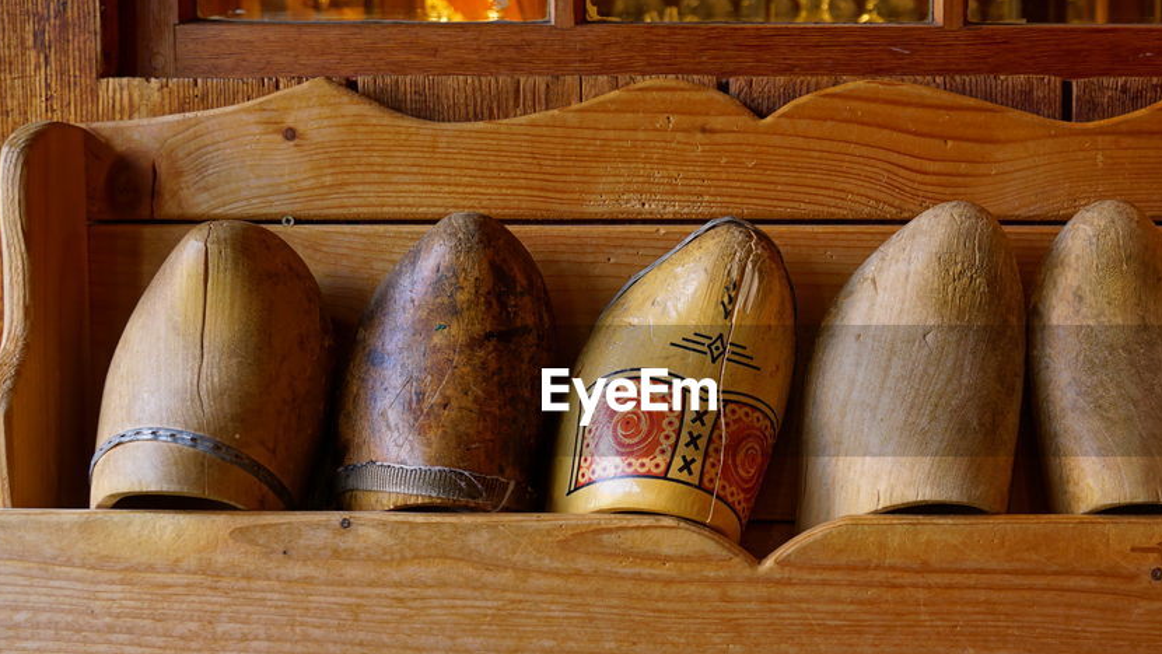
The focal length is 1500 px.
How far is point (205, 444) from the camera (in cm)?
71.2
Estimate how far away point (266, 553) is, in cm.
69.0
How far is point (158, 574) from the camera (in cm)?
69.3
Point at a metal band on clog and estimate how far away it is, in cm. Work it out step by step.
Position in the image: (199, 448)
Opposite edges: (108, 437), (293, 495)
Apparent size = sqrt((293 - 108)^2 + (495 - 437)^2) = 194 px
True size: about 9.2 cm
Depth = focal length * true size / apparent size = 1500 * 9.2 / 194 = 71.1 cm
